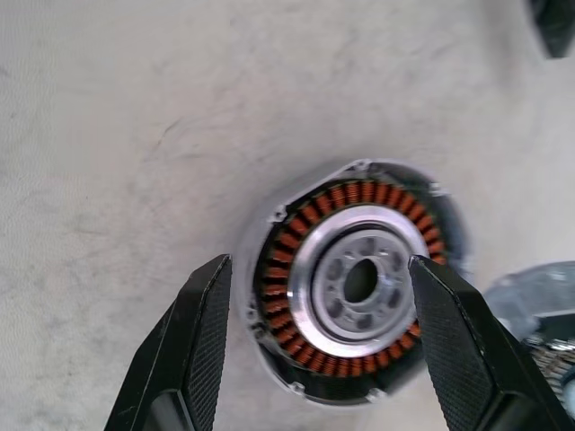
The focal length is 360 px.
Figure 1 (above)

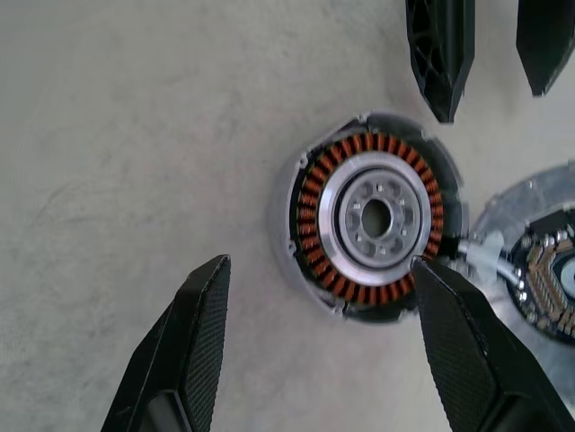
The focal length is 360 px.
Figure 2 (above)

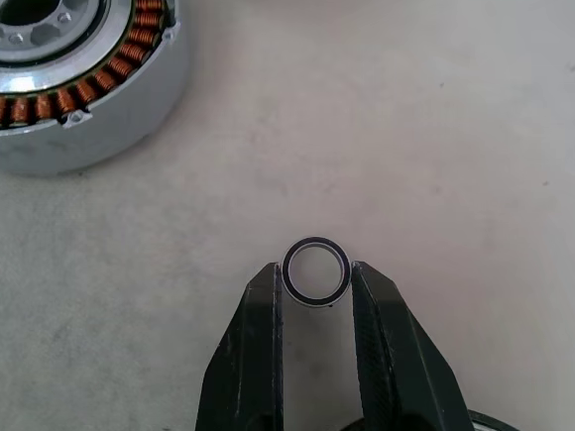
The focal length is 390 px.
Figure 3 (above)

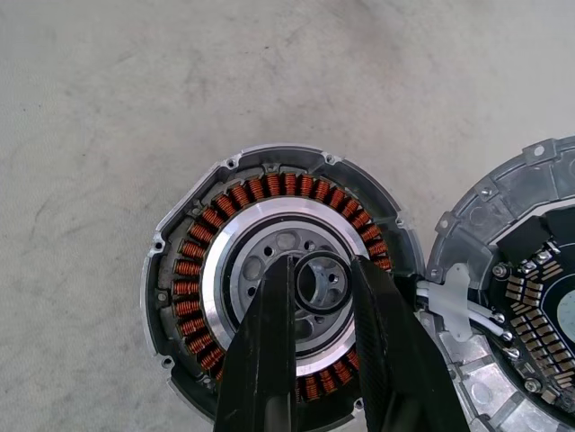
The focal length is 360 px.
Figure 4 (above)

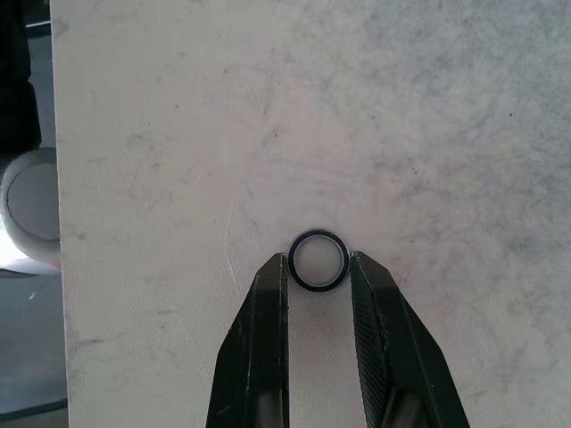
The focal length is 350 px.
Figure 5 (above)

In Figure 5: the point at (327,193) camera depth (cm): 11.4
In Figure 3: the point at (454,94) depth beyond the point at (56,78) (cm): 3.9
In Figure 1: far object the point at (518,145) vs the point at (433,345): point at (518,145)
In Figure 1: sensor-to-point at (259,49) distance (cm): 13.9
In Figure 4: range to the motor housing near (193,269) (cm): 10.5
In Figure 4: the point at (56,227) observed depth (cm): 12.5
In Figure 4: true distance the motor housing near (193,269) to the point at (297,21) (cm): 13.9
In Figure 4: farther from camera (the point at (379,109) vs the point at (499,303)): point at (379,109)
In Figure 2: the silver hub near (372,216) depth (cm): 16.8
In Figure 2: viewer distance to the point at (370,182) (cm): 16.0
